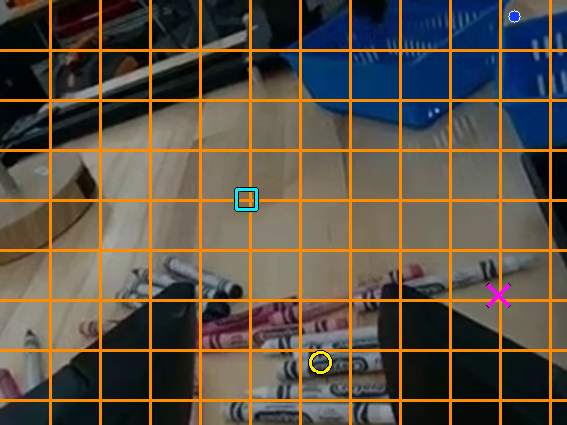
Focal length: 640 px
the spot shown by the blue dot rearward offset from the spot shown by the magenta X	10.3 inches.
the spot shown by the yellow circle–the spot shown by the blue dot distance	16.1 inches.
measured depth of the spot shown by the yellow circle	12.2 inches.
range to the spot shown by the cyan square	18.9 inches.
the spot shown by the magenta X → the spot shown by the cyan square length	8.4 inches.
